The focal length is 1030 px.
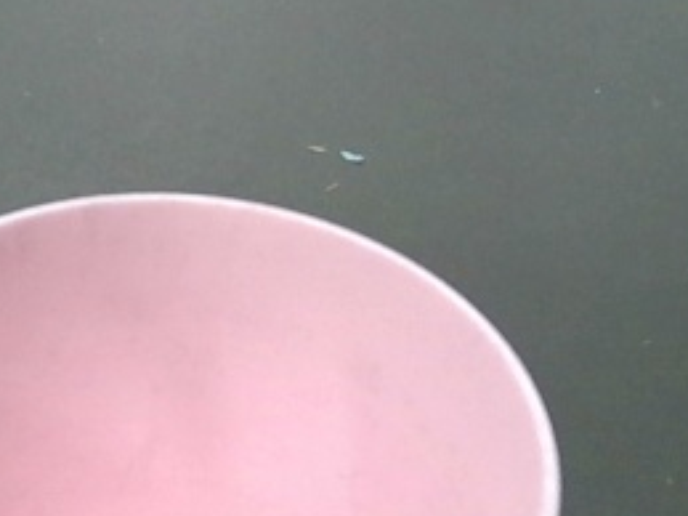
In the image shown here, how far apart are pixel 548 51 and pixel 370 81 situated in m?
0.083

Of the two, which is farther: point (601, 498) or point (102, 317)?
point (601, 498)

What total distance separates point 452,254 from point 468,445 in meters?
0.157

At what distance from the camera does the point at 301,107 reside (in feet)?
1.077

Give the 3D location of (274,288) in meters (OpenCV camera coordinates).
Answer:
(-0.009, 0.004, 0.134)

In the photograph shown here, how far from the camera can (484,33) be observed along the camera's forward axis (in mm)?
400

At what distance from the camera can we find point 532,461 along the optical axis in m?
0.107

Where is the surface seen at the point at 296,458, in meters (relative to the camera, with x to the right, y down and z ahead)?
(-0.007, 0.028, 0.145)

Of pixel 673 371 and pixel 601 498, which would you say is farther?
pixel 673 371

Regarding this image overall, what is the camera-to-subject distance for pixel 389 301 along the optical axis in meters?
0.126

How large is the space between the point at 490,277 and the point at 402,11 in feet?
0.560

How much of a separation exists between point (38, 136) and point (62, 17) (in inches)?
3.32

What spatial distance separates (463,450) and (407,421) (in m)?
0.010

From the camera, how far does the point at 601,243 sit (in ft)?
0.951

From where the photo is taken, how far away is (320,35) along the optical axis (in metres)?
0.377

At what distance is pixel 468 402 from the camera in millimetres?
119

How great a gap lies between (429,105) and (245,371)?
21.6 cm

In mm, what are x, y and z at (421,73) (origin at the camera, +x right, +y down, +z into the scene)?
(27, -65, 363)

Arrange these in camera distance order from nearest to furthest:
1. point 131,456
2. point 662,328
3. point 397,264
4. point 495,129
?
point 397,264
point 131,456
point 662,328
point 495,129

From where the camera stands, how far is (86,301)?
0.434 feet

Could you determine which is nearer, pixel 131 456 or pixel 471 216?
pixel 131 456

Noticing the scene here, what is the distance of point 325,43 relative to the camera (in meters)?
0.371

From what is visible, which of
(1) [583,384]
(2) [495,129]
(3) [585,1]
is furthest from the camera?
(3) [585,1]
